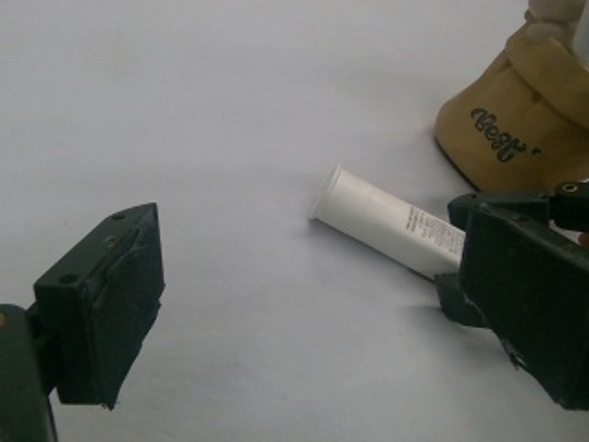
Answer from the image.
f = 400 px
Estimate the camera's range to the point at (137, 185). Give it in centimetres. I'd estimate 16.7 cm.
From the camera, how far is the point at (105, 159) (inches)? Maybe 6.7 in.
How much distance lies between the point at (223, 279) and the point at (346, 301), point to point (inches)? Approximately 2.0 in.
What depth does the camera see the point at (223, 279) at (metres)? The point at (223, 279) sits about 0.154 m away.
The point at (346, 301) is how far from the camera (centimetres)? Estimated at 16.5 cm.
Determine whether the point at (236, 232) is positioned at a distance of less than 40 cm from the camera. Yes.
